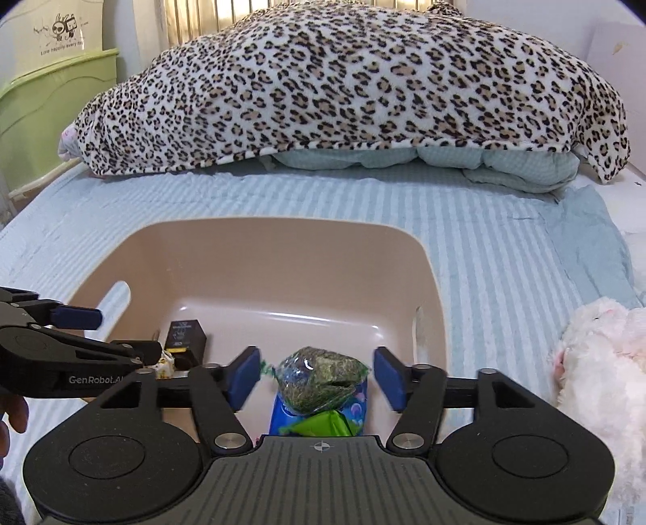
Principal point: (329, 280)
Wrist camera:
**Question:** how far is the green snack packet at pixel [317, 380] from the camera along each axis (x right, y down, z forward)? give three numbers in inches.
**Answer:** [-0.1, 2.8, 8.4]

